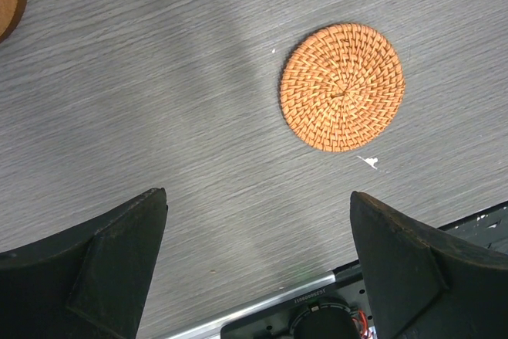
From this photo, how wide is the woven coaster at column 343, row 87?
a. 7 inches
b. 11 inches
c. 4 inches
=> c
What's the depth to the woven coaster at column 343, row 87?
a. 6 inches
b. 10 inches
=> b
